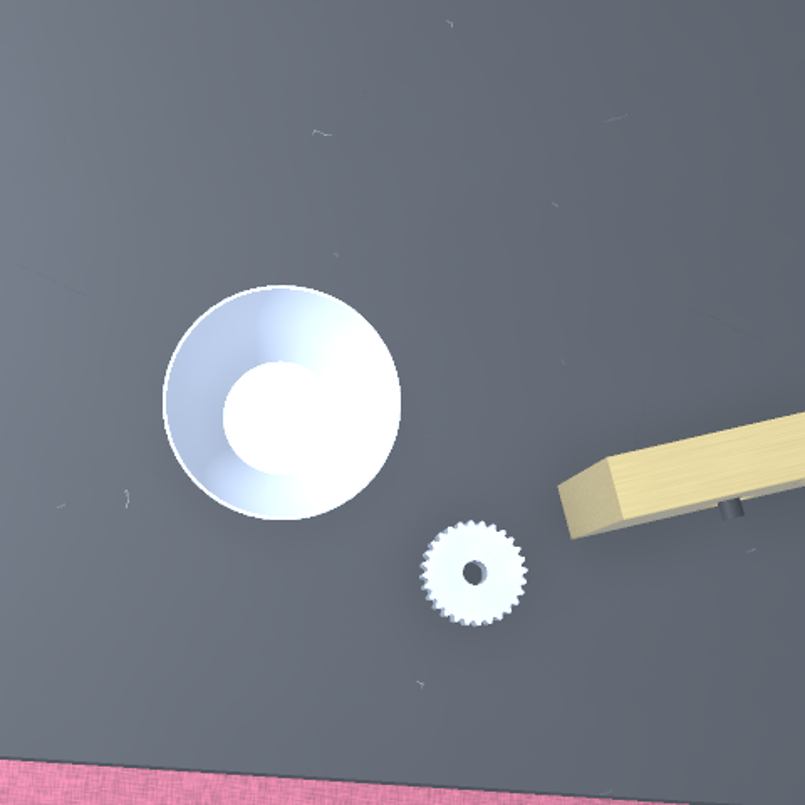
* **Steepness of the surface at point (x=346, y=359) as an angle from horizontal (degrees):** 60°
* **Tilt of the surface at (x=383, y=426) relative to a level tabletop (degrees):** 65°
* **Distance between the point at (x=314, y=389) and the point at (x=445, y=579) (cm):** 13.0 centimetres
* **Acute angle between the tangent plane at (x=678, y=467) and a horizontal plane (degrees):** 0°
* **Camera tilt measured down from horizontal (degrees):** 79°
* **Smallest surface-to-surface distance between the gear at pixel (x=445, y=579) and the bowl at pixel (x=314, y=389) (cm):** 5.8 centimetres
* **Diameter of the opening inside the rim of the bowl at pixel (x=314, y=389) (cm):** 12.3 centimetres
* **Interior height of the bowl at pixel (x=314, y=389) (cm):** 5.4 centimetres
